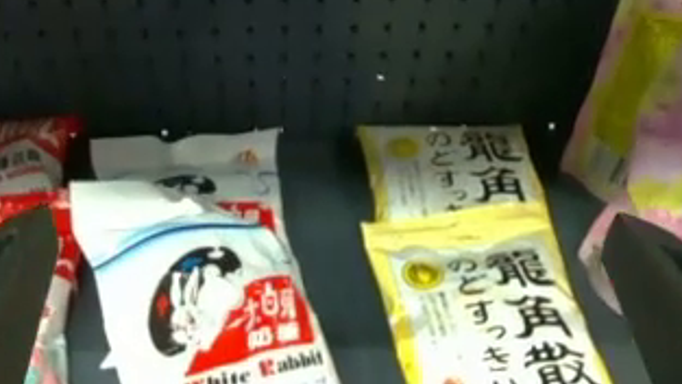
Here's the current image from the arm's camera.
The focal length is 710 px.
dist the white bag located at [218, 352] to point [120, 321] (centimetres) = 6
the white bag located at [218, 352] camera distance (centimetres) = 39
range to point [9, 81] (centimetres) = 50
